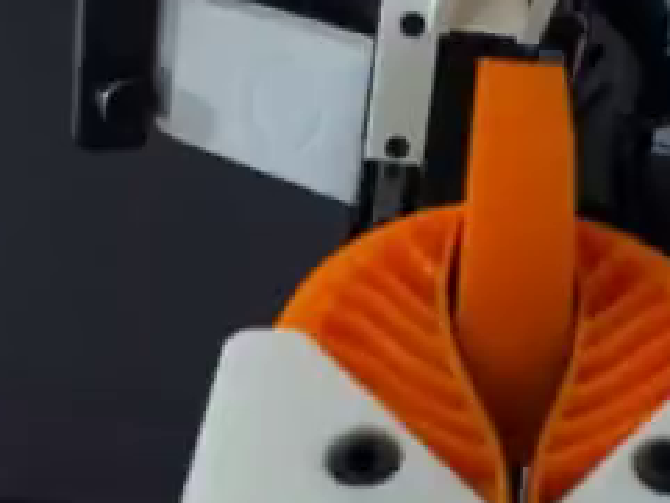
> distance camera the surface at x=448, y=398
5.1 inches
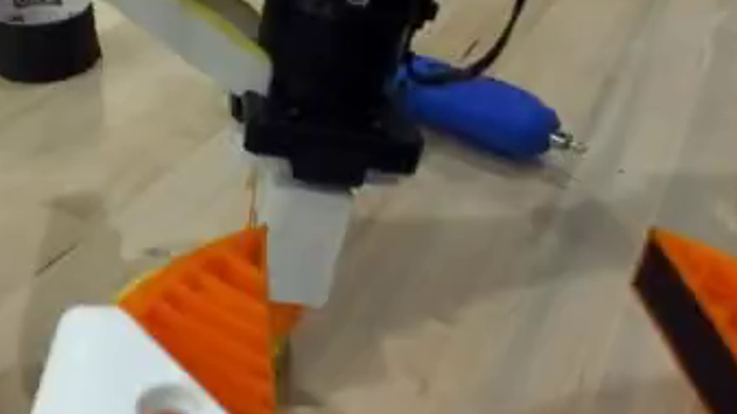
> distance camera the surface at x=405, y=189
20.3 inches
